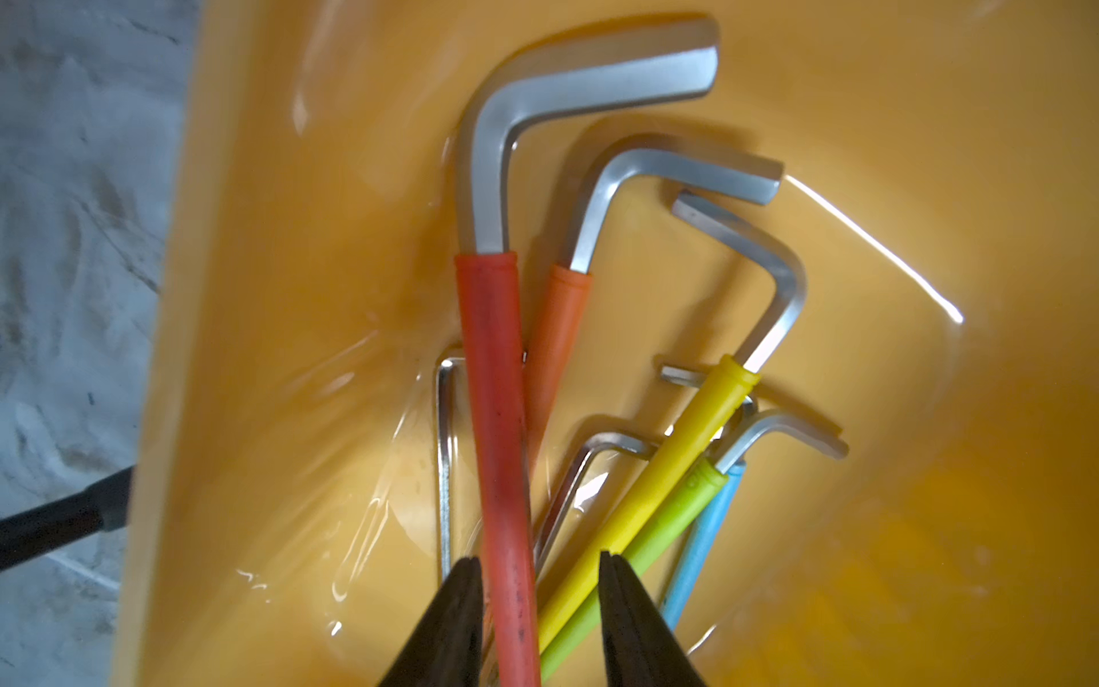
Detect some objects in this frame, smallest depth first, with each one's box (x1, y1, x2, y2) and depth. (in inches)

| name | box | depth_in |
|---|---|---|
| orange hex key | [524, 134, 783, 461] | 3.2 |
| yellow hex key | [539, 191, 807, 652] | 3.6 |

